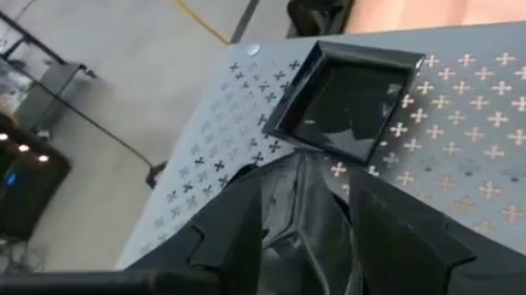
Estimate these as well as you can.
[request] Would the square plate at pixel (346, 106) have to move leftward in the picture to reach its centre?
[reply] yes
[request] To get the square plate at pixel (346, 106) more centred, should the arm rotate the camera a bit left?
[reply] no
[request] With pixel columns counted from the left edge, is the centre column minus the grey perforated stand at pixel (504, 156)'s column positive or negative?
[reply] negative
